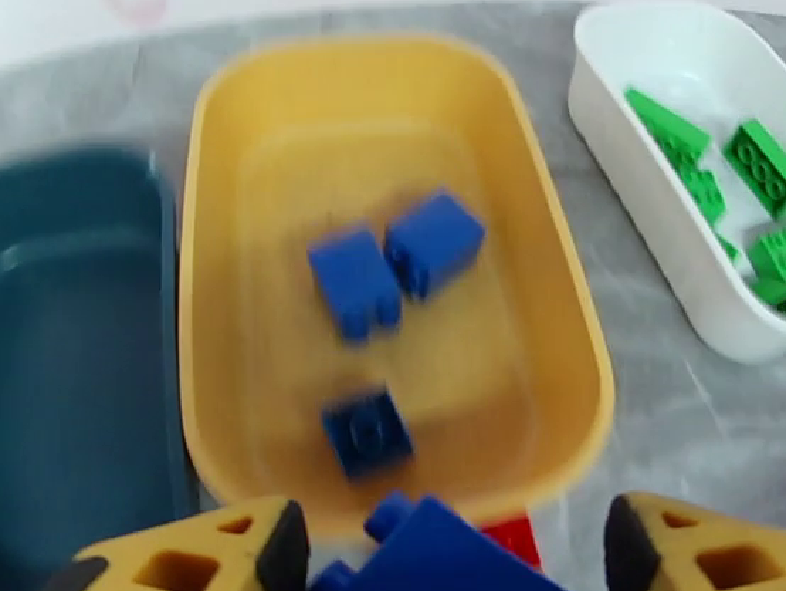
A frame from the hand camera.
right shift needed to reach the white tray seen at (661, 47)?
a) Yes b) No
a)

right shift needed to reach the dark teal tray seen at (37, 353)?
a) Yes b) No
b)

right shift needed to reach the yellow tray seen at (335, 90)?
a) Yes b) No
b)

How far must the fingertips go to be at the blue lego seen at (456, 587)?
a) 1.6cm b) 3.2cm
a)

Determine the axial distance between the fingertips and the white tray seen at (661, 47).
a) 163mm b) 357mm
b)

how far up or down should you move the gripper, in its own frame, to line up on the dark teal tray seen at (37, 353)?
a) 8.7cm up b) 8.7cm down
b)

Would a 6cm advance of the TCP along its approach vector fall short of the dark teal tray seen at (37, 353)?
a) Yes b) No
a)

